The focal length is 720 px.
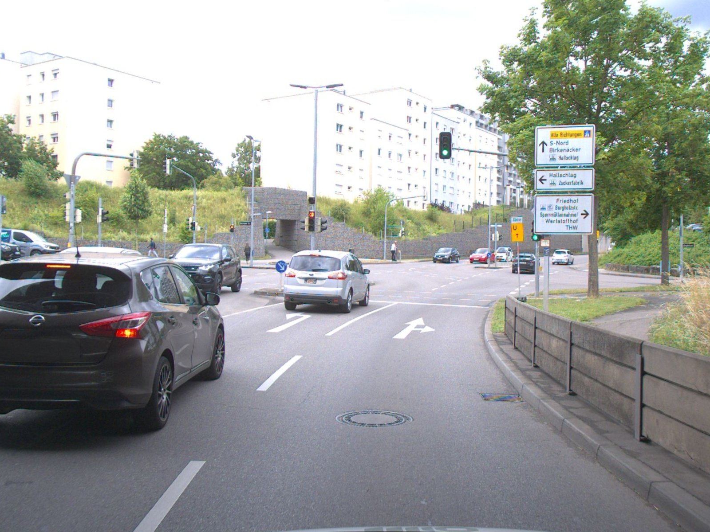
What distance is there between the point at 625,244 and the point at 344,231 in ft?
86.8

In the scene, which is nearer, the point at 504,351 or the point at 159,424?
the point at 159,424

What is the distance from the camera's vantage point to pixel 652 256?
57408 millimetres

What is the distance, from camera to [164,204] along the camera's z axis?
68565 mm

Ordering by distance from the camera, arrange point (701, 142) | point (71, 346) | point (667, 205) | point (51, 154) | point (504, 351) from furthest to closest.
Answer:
point (51, 154)
point (667, 205)
point (701, 142)
point (504, 351)
point (71, 346)

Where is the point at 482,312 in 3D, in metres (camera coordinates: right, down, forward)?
(3.85, 1.35, 21.48)

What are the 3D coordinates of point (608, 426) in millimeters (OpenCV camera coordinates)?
(2282, 1383, 6386)

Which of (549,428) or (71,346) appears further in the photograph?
(549,428)

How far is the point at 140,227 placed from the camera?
5536cm

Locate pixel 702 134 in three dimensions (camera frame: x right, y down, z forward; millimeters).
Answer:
(14741, -5323, 29793)

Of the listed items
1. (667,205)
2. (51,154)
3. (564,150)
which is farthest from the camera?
(51,154)

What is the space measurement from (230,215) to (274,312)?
5030cm

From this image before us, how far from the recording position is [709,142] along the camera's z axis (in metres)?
33.8

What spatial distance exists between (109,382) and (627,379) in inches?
174

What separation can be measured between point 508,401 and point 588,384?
1.12 metres

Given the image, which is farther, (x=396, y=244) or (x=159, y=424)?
(x=396, y=244)

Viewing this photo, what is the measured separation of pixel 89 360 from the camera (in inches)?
226

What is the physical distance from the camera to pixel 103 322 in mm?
5765

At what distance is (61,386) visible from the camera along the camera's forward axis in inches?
220

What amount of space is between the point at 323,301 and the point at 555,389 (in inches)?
446

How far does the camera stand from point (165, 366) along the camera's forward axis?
6625 mm

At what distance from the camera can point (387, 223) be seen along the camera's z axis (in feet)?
242

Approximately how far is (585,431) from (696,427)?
1.33 m
